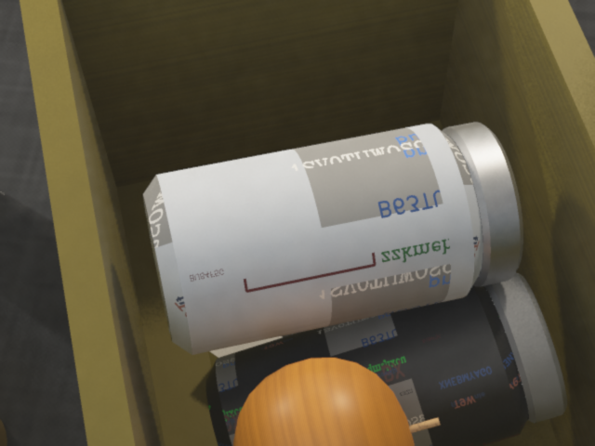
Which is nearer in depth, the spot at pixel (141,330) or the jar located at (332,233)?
jar located at (332,233)
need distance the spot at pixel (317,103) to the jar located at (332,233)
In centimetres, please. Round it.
19
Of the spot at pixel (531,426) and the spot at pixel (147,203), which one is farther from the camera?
spot at pixel (531,426)
